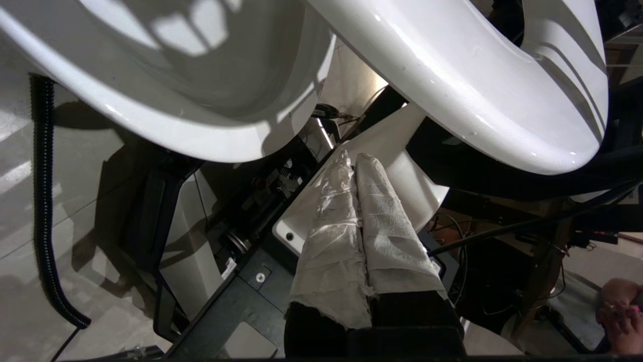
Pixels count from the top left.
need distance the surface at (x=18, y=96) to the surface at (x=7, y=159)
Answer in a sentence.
It comes to 97 millimeters.
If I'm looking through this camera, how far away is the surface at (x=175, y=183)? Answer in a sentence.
The depth is 485 millimeters.
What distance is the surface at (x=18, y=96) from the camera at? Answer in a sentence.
It's 482 millimeters away.
